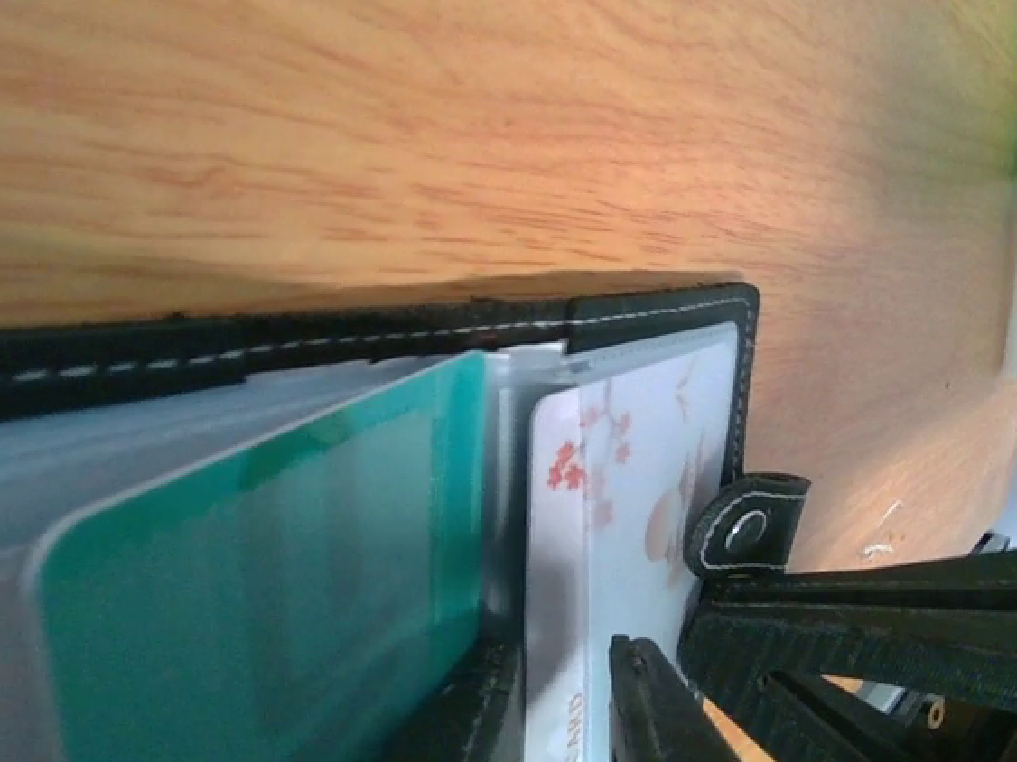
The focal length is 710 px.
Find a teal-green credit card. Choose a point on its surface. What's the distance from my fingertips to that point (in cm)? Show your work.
Where the fingertips would meet: at (566, 678), depth ≈ 9.5 cm
Teal-green credit card: at (251, 613), depth ≈ 6.1 cm
Ahead = object depth − fingertip depth = 6.1 − 9.5 = -3.4 cm
Right of the fingertips ≈ -2.7 cm
Down from the fingertips ≈ -1.8 cm
Straight-line distance = √(ahead² + right² + down²) = √((-3.4)² + (-2.7)² + (-1.8)²) = 4.7 cm
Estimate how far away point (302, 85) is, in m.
0.064
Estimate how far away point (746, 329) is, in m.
0.137
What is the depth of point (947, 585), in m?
0.133
